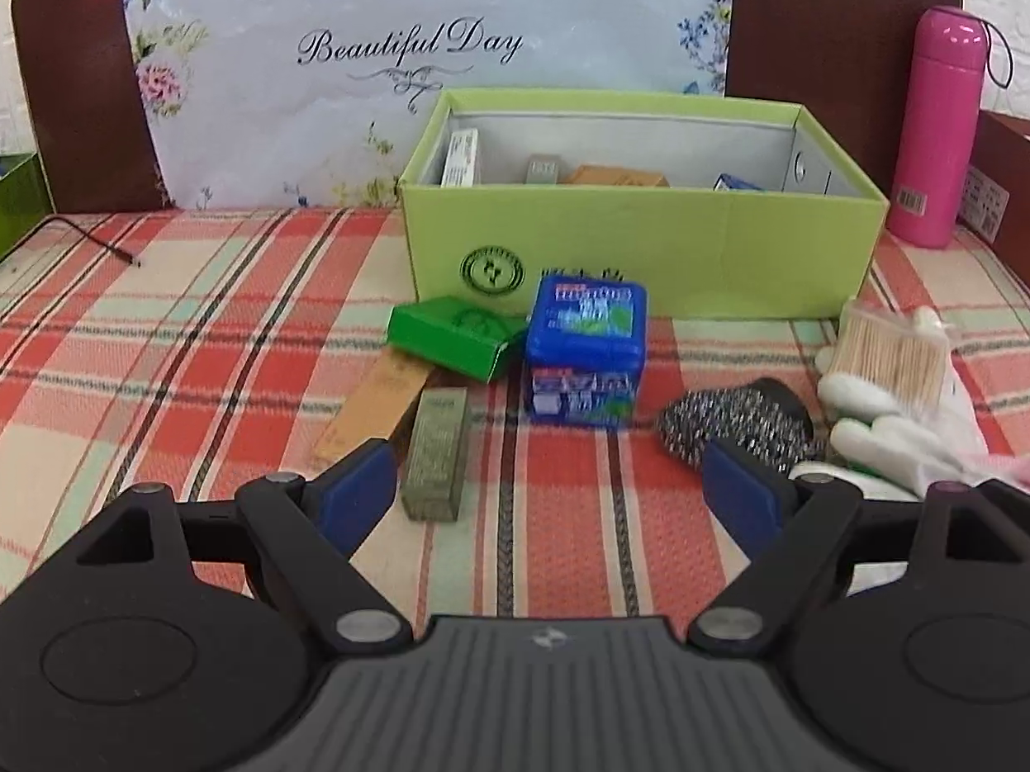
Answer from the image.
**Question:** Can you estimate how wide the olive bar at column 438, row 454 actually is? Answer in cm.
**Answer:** 2.5 cm

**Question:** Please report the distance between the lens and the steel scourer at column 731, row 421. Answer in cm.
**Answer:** 26.2 cm

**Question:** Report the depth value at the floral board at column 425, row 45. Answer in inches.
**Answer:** 16.7 in

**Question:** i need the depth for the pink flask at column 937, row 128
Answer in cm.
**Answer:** 39.8 cm

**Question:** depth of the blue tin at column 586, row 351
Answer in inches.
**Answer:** 10.7 in

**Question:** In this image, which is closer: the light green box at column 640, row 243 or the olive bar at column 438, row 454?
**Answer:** the olive bar

